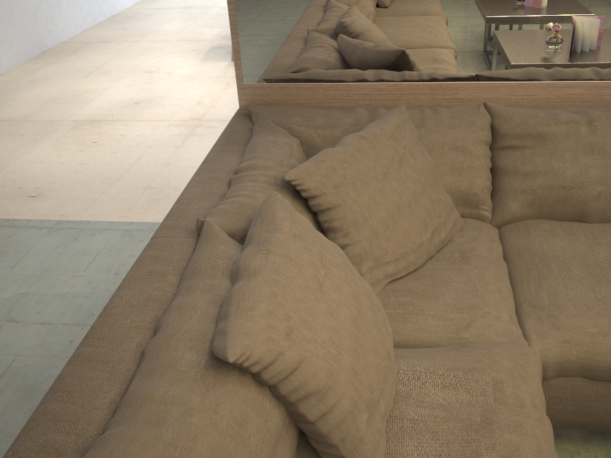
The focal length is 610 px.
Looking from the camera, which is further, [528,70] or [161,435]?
[528,70]

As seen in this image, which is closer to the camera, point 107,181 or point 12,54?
point 107,181

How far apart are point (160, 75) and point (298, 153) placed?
3.12 m

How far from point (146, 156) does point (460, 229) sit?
2002 mm

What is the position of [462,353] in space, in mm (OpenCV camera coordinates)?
(331, 261, 1299)

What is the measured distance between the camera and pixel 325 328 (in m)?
1.06

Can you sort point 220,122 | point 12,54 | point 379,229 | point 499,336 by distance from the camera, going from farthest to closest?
point 12,54
point 220,122
point 379,229
point 499,336

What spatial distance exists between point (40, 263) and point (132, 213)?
443 mm

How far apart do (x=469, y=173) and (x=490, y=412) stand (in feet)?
2.37

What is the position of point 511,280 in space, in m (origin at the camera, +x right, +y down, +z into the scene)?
(0.51, 0.13, 1.52)

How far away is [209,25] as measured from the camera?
5701mm

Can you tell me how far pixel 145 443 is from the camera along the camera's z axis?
83 cm

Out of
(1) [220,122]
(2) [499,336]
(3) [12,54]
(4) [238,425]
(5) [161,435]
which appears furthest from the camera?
(3) [12,54]

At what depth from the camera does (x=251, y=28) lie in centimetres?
187

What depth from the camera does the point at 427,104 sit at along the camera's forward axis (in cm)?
192

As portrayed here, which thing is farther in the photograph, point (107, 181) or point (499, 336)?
point (107, 181)

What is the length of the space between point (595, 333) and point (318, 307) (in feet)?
2.14

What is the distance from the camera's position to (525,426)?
113 cm

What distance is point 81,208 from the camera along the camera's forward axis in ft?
9.00

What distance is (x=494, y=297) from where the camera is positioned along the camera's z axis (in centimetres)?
143

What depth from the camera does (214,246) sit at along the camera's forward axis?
121cm

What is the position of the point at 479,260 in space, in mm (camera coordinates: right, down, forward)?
(444, 80, 1553)

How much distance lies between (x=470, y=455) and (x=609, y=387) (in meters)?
0.44
